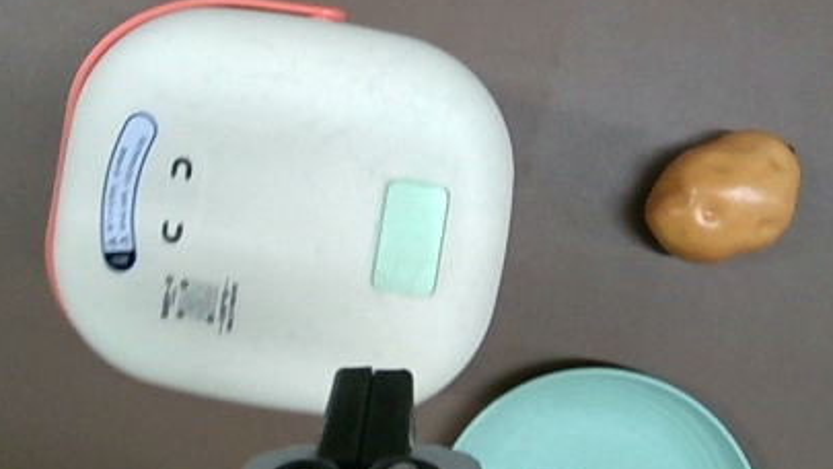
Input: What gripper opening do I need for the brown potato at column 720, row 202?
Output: approx. 8.9 cm
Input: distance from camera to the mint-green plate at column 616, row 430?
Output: approx. 47.9 cm
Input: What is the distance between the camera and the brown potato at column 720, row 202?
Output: approx. 44.0 cm
